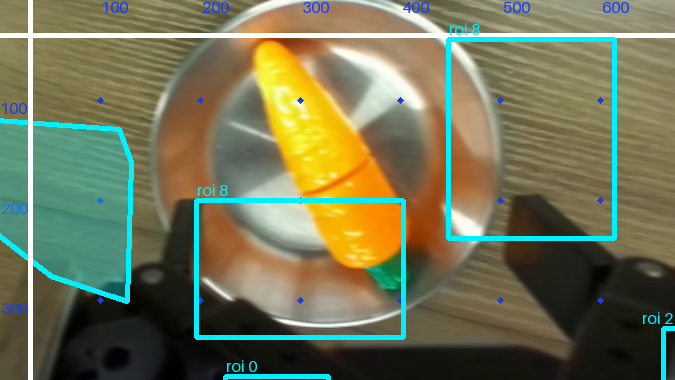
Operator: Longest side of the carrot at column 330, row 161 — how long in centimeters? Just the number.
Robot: 11.5
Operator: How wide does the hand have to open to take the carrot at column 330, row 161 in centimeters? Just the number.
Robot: 3.2
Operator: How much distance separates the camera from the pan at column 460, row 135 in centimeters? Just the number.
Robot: 22.4
